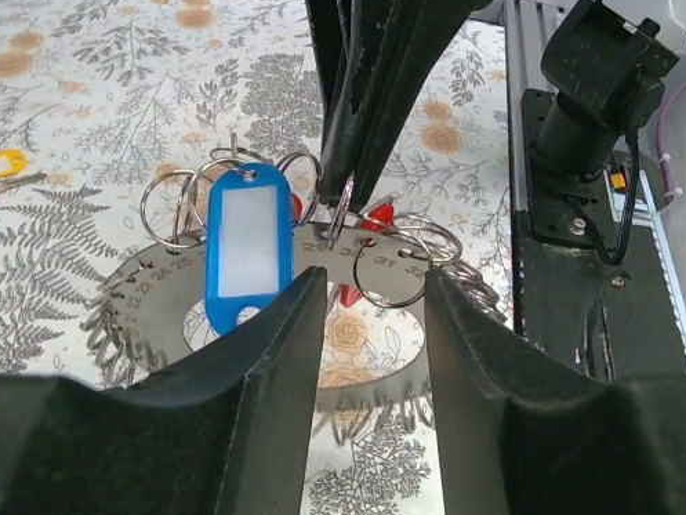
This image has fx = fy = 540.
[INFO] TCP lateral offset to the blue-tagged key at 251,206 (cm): left: 3
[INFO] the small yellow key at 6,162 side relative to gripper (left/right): left
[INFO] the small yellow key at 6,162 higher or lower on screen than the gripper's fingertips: higher
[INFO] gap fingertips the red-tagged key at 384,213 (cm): 2
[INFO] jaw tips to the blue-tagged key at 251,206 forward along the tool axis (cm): 1
